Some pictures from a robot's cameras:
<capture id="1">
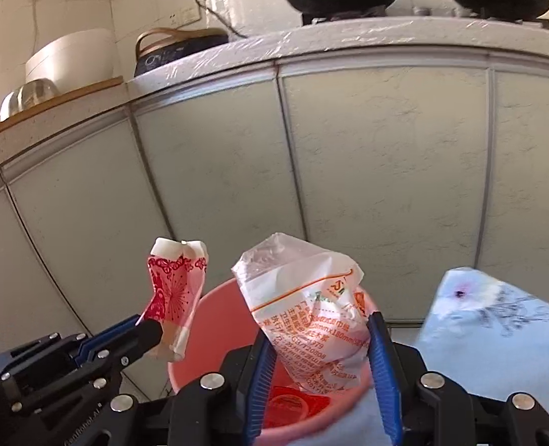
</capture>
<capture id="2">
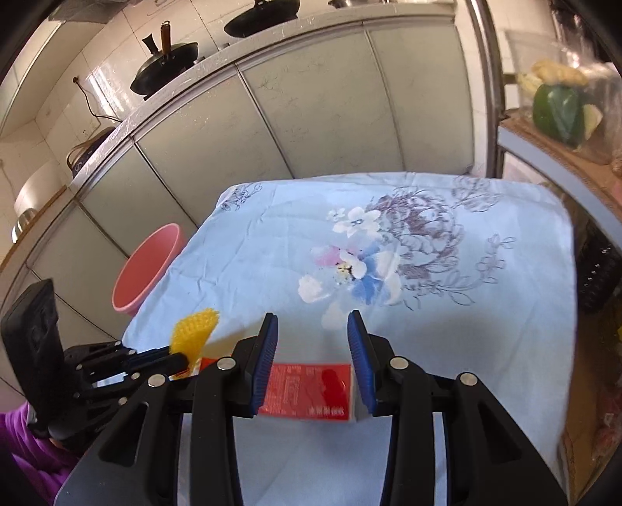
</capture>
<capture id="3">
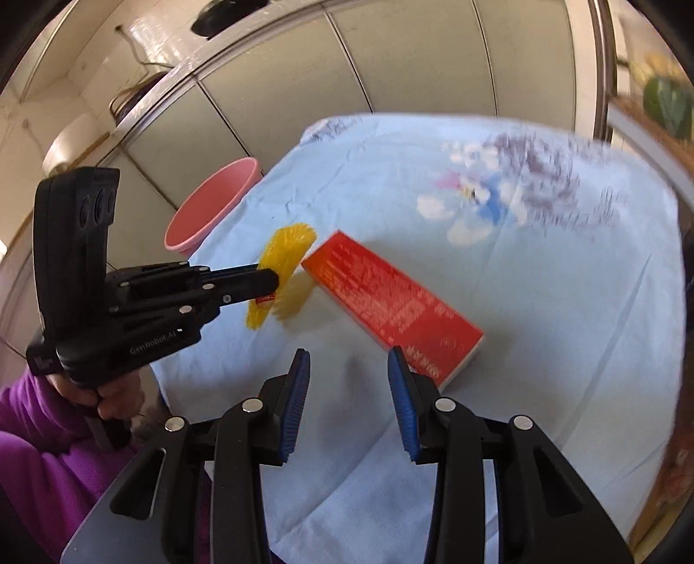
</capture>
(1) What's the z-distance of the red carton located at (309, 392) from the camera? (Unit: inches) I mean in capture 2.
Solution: 5.7
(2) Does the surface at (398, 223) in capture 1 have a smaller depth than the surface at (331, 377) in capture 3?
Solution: no
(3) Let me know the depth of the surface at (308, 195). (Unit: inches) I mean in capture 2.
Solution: 12.6
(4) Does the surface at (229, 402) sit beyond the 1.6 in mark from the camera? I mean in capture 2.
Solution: yes
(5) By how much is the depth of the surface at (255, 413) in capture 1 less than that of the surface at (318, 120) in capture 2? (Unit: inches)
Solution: 22.3
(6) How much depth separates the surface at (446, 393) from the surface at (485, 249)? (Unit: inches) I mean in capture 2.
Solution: 4.5
